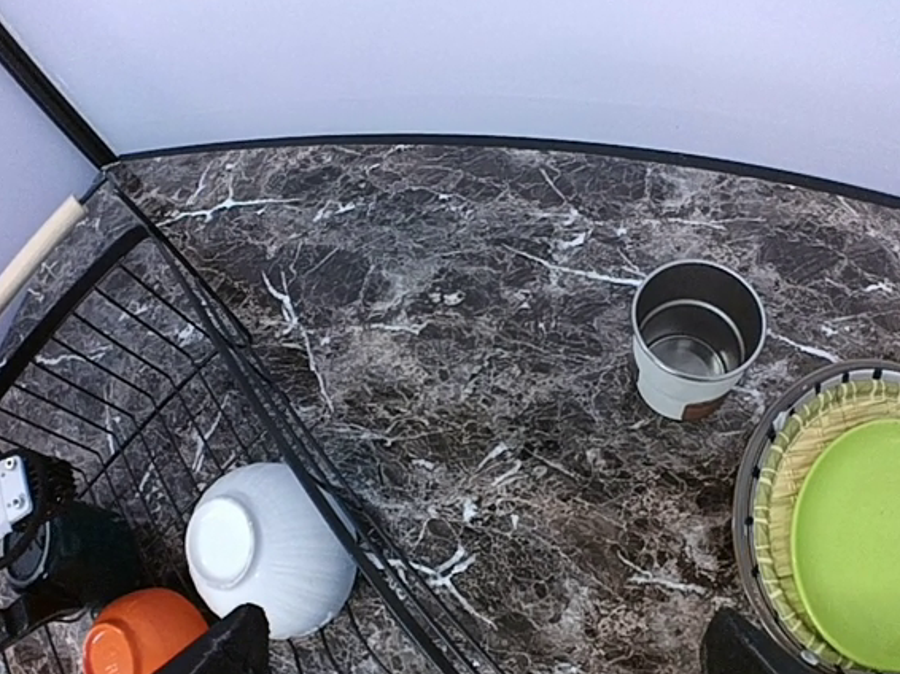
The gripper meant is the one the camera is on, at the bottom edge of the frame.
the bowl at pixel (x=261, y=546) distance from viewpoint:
0.272 m
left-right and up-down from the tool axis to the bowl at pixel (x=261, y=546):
left by 0.123 m, then down by 0.118 m
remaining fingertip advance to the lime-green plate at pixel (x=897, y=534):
0.119 m
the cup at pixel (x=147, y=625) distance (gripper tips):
0.319 m
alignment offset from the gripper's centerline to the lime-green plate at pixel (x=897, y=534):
right by 0.241 m, then down by 0.107 m
